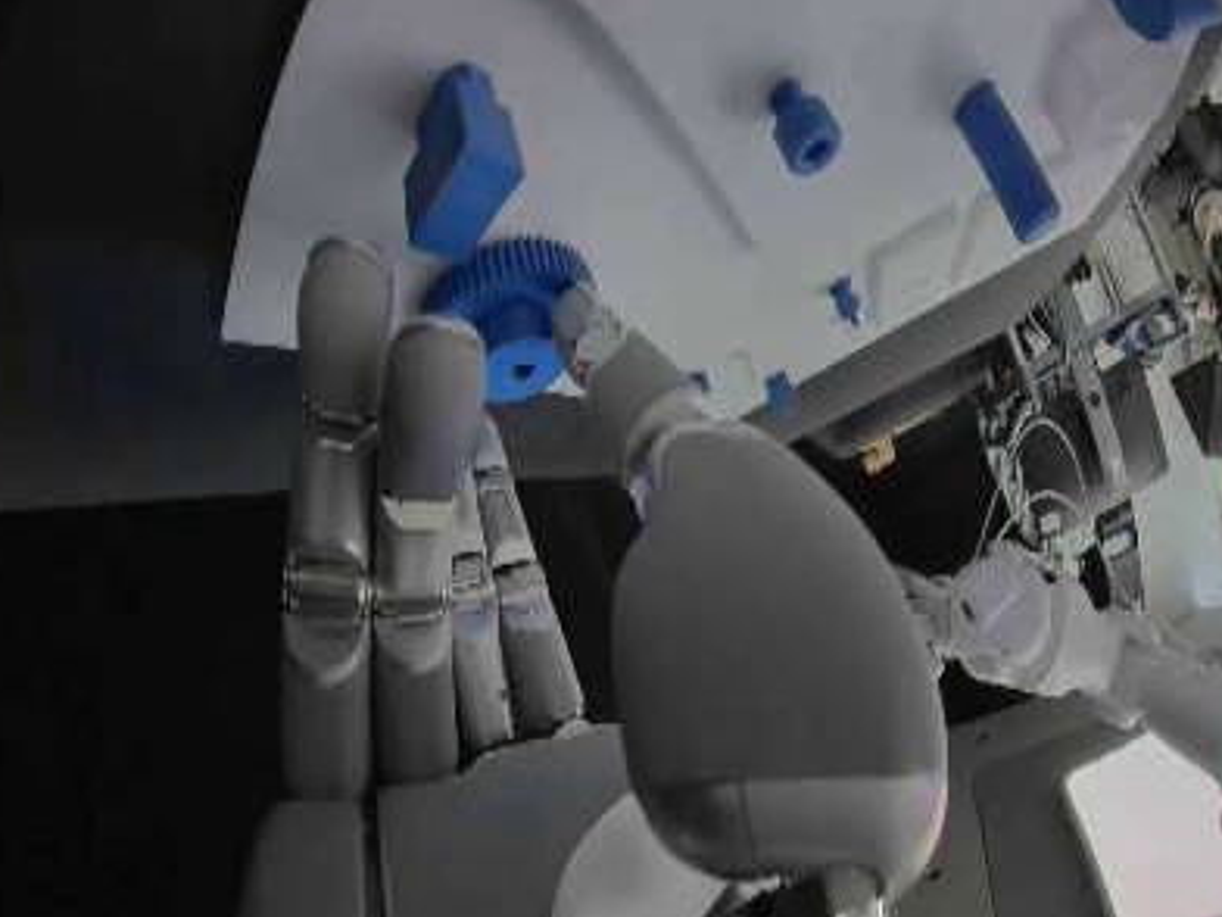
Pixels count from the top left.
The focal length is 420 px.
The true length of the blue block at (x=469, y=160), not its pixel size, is 3 cm.
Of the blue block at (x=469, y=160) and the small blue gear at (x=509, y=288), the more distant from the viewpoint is the small blue gear.
